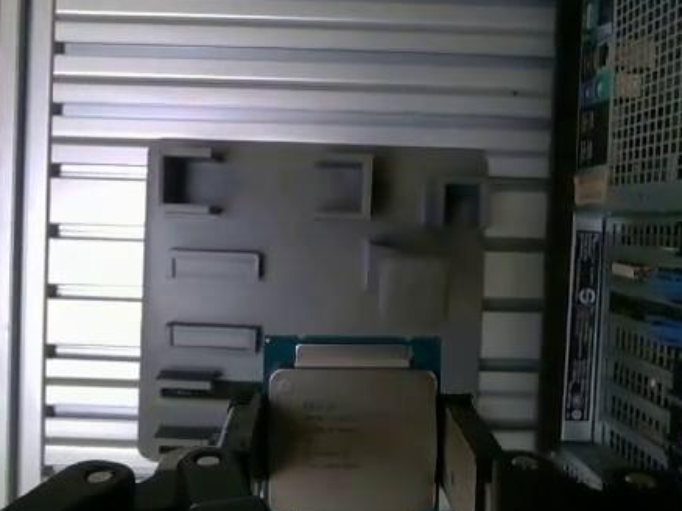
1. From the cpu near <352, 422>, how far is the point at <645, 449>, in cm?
24.9 cm
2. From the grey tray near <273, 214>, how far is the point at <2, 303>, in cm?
18.7 cm
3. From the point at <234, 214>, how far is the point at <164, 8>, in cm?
14.1 cm
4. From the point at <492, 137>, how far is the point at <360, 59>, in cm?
9.9 cm
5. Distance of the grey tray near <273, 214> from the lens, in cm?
39.2 cm
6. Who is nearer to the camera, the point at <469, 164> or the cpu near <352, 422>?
The cpu near <352, 422>
